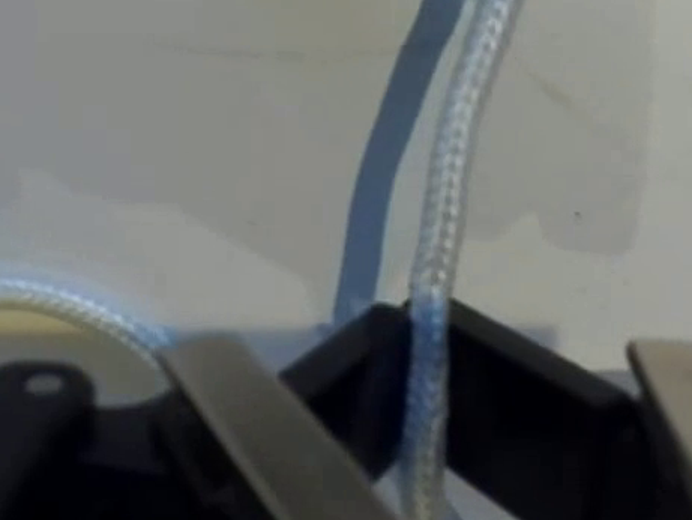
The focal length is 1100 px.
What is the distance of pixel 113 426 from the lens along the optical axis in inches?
4.75

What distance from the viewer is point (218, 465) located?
106 millimetres

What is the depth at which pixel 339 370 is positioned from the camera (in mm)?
134

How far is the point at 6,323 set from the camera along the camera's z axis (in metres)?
0.18

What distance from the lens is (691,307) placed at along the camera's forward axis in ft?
0.61

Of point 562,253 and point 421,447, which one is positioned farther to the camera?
point 562,253

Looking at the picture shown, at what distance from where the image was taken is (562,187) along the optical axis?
0.18 metres

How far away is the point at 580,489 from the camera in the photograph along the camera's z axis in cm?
13.3

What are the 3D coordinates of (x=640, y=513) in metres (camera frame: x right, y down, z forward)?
(0.032, 0.027, 0.127)

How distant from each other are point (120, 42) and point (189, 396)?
80 millimetres

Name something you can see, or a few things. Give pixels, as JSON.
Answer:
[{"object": "white braided lace", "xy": [476, 53]}]

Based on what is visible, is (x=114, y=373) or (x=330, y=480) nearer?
(x=330, y=480)

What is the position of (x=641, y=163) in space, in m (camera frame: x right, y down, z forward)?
(0.046, -0.016, 0.180)

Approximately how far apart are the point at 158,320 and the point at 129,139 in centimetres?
3.1

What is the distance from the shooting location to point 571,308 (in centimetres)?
18.5

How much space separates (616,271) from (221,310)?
6.4cm

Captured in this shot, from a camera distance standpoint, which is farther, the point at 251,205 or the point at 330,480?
the point at 251,205
